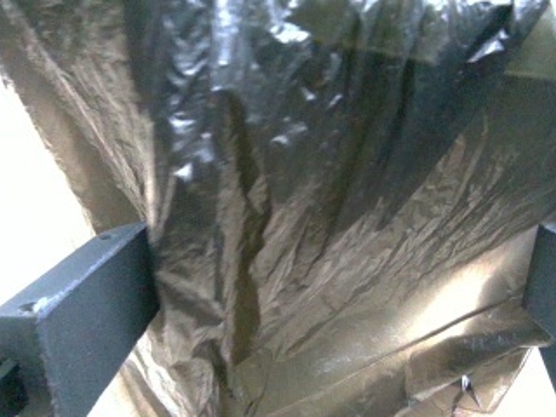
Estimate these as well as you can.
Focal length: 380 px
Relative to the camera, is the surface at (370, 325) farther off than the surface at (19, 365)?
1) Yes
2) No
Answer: 1
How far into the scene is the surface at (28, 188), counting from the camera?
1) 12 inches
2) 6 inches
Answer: 1
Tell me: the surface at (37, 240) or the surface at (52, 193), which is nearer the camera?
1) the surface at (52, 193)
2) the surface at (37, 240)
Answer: 2
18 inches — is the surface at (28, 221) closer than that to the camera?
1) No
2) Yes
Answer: 2
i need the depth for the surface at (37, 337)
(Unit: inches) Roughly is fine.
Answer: 2 inches
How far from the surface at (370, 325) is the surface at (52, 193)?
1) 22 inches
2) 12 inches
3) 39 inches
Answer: 2
